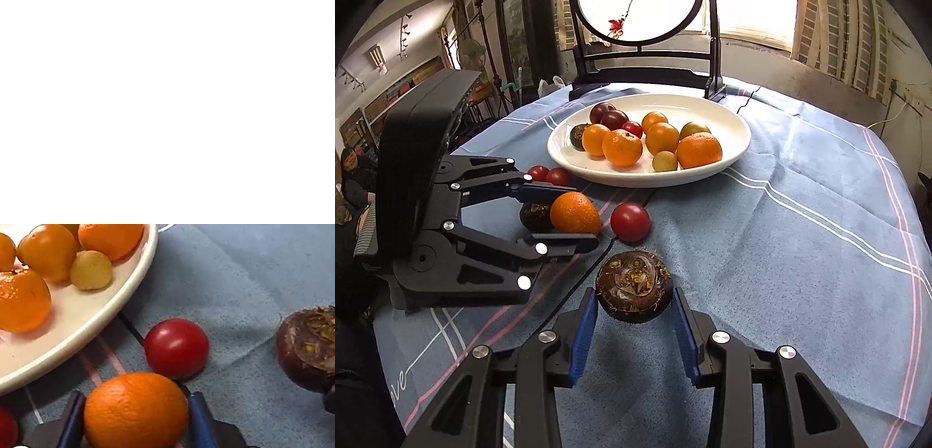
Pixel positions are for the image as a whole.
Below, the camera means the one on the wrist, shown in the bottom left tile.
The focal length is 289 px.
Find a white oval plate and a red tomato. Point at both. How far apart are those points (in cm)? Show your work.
White oval plate: pixel (56, 349), depth ≈ 12.4 cm
Red tomato: pixel (177, 349), depth ≈ 13.4 cm
Gap across the image ≈ 5.4 cm
Depth gap = 13.4 - 12.4 = 1.0 cm
Total distance = sqrt(gap across the image^2 + depth gap^2) = sqrt(5.4^2 + 1.0^2) = 5.5 cm
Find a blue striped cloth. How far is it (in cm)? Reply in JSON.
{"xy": [281, 246], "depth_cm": 20.8}
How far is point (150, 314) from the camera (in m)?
0.176
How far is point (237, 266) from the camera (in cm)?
19.4
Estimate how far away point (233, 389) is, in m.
0.139
